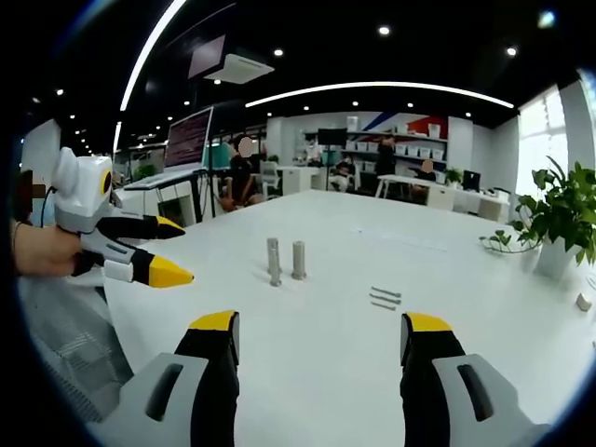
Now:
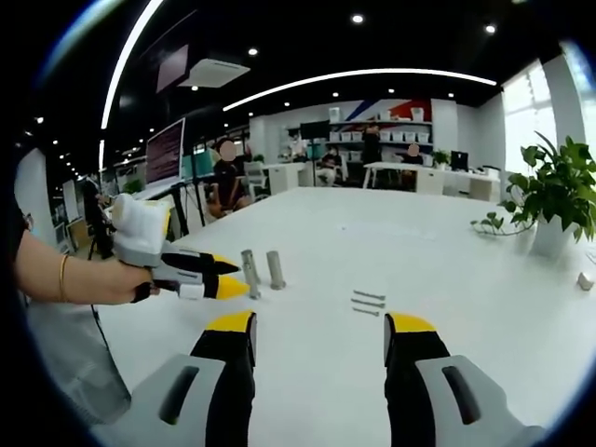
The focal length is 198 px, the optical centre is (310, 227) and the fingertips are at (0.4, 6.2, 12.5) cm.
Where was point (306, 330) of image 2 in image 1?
[327, 318]
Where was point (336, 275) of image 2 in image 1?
[355, 272]
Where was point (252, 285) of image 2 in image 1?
[275, 273]
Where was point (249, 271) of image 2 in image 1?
[274, 258]
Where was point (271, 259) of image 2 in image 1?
[296, 249]
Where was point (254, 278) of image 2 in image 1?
[277, 267]
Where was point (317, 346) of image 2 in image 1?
[337, 334]
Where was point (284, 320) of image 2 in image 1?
[305, 308]
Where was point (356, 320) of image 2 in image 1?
[374, 313]
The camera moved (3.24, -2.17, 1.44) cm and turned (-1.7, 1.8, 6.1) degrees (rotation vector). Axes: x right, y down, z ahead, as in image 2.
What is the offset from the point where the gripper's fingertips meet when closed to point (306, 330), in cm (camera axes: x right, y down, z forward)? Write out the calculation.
In image 1: (327, 318)
Lens distortion: too large to triangulate
Depth by eye ≈ 23.3 cm
Right of the camera ≈ -0.4 cm
Down from the camera ≈ 13.4 cm
Offset = (right, down, depth) - fingertips = (-0.4, 13.4, 23.3) - (0.4, 6.2, 12.5) = (-0.8, 7.2, 10.8) cm
Would the fingertips close on that exact spot? no
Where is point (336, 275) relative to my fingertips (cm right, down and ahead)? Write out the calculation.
In image 1: (355, 272)
Lens distortion: too large to triangulate
Depth by eye ≈ 34.5 cm
Right of the camera ≈ 4.7 cm
Down from the camera ≈ 8.5 cm
Offset = (right, down, depth) - fingertips = (4.7, 8.5, 34.5) - (0.4, 6.2, 12.5) = (4.3, 2.3, 22.0) cm
Would the fingertips close on that exact spot? no
